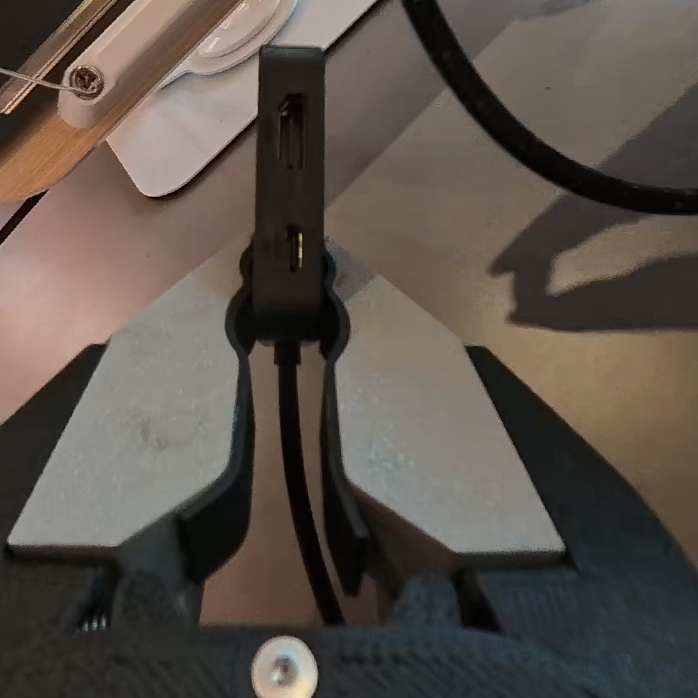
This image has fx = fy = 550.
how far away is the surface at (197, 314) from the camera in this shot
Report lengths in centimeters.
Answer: 10.0
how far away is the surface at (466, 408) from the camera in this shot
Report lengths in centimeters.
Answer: 8.7
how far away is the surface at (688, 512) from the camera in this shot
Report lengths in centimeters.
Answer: 14.2
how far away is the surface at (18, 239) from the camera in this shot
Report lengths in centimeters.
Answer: 34.3
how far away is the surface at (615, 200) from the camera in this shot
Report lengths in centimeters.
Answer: 14.4
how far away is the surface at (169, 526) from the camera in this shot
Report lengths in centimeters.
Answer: 6.8
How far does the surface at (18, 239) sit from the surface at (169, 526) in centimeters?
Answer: 35.6
